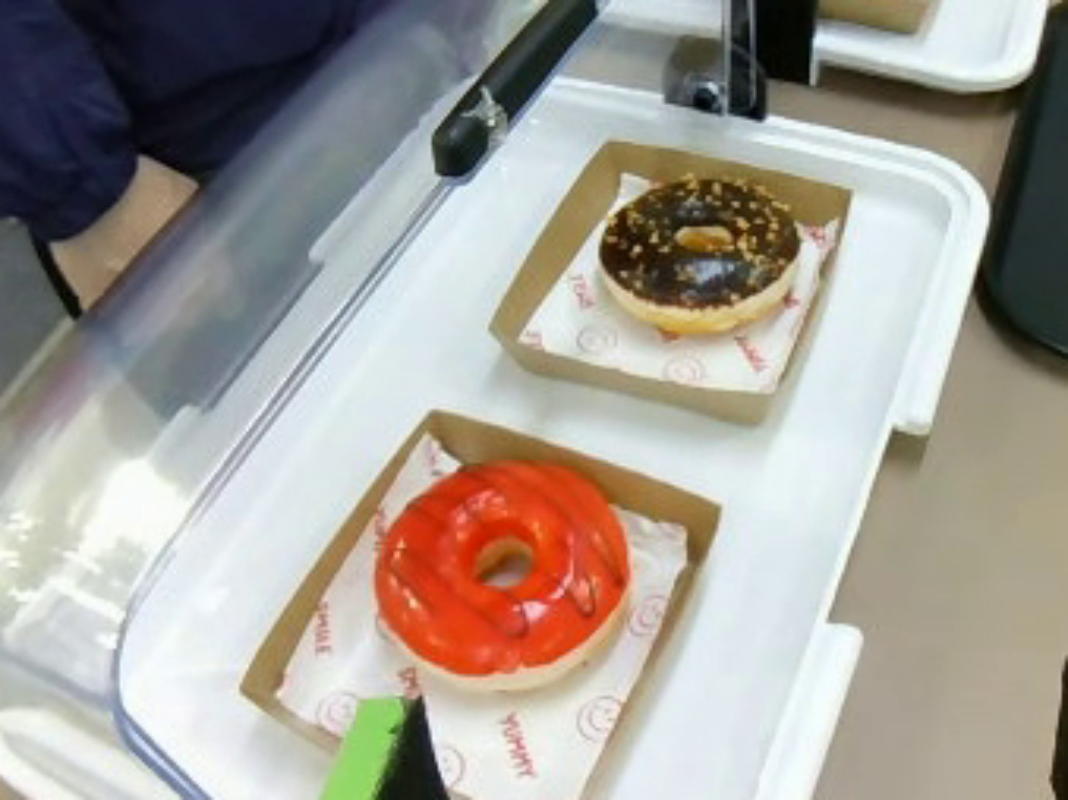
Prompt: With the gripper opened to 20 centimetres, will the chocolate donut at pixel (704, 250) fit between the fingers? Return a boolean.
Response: True

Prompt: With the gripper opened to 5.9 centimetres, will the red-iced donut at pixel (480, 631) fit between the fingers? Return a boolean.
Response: False

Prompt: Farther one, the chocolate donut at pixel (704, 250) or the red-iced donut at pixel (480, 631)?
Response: The chocolate donut

